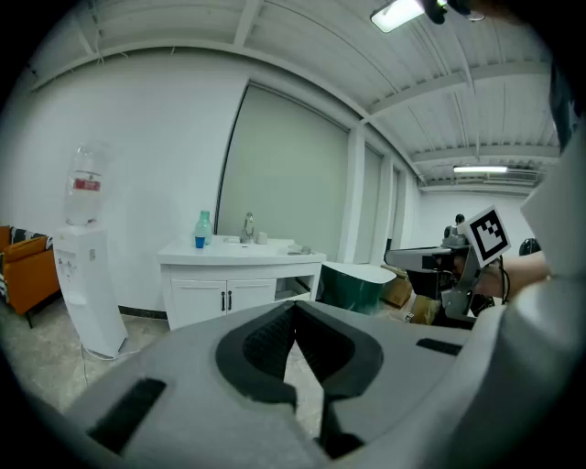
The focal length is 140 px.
Question: camera to pixel column 227, row 186 distance pls
Answer: Roughly 1.17 m from the viewpoint.

Question: Verify: pixel column 196, row 193 has smaller depth from the camera than pixel column 286, row 156. Write 1 for yes and 0 for no.
Answer: 1

Question: What's the depth to pixel column 411, row 189?
Answer: It's 2.80 m away.

Question: Order pixel column 332, row 169 and pixel column 229, row 132 by distance to the camera: which is closest?
Answer: Pixel column 229, row 132, I think.

Question: Give me the depth of pixel column 379, row 226.
Answer: 2.34 m or so.

